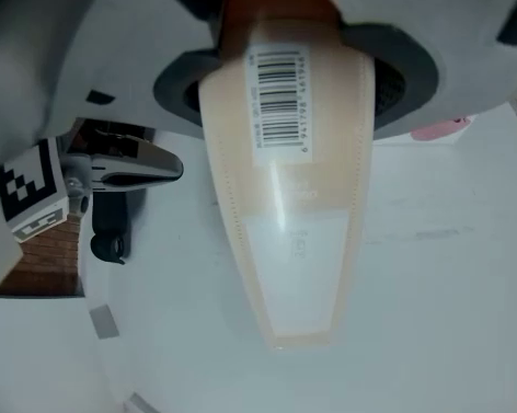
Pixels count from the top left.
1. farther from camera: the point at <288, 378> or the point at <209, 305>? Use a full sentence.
Of the point at <288, 378> and the point at <209, 305>, the one farther from the camera is the point at <209, 305>.
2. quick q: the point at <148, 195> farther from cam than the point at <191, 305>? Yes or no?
Yes
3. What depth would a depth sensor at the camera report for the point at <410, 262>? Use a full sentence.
From the viewpoint of this photo, the point at <410, 262> is 11.4 inches away.
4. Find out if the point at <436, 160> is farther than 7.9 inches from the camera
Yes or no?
Yes
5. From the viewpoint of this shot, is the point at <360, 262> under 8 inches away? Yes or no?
No
